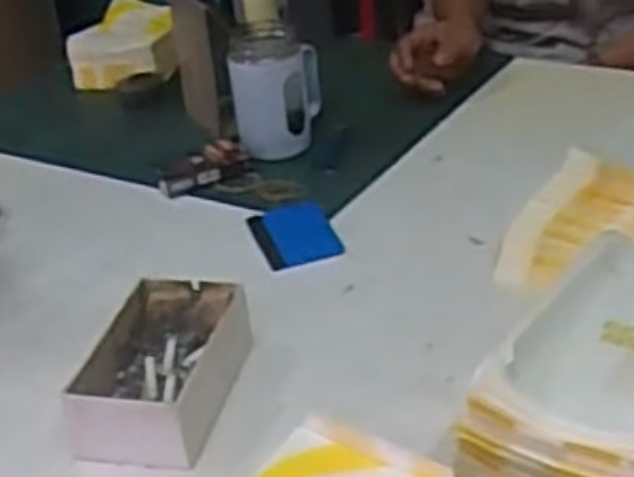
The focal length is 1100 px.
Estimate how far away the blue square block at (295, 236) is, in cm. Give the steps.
Endpoints: (258, 245), (330, 223)
Actual size: about 7.2 cm
Size in the image = sqrt((330 - 258)^2 + (245 - 223)^2) = 75 px
Depth = focal length * actual size / size in the image = 1100 * 7.2 / 75 = 105.6 cm
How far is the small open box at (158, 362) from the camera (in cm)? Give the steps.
Endpoints: (67, 384), (234, 383)
Actual size: about 12.7 cm
Size in the image = sqrt((234 - 67)^2 + (384 - 383)^2) = 167 px
Depth = focal length * actual size / size in the image = 1100 * 12.7 / 167 = 83.7 cm
